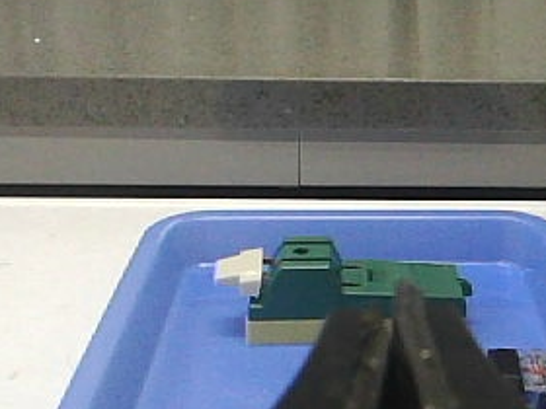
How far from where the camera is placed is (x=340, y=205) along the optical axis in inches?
28.16

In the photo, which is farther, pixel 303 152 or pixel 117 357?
pixel 303 152

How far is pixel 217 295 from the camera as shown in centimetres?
58.9

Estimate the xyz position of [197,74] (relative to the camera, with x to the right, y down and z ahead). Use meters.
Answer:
(-0.055, -0.096, 0.714)

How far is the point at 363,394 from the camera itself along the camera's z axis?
9.7cm

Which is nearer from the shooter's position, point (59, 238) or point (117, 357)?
point (117, 357)

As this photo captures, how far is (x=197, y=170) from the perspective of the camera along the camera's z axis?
74.3 centimetres

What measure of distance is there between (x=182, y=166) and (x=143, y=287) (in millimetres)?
207

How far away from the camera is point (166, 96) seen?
71.4 cm

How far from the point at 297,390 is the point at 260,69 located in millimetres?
642

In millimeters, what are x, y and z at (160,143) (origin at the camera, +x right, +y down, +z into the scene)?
(-83, -47, 733)

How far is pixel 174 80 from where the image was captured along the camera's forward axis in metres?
0.71

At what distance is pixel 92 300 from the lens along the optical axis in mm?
596

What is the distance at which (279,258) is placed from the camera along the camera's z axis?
1.729 ft

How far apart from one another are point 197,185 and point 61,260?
5.34 inches

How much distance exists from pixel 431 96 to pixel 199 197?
0.642 ft

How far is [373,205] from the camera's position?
71.4cm

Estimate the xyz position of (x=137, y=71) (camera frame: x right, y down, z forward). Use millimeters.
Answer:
(-100, -100, 726)

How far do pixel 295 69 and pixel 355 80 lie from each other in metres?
0.06

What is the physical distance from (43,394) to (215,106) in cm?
27.8

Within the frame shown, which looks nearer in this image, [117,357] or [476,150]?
[117,357]
